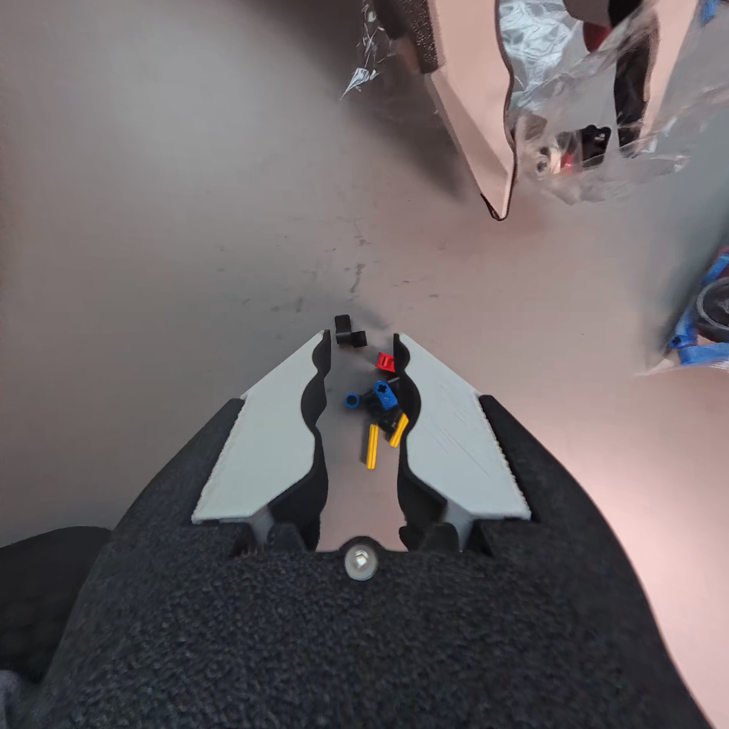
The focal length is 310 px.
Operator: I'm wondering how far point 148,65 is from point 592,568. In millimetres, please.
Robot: approx. 267 mm
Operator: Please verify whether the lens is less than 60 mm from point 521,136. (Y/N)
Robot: N
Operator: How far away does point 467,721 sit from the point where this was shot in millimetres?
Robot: approx. 37 mm
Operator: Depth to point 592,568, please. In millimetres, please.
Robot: approx. 55 mm
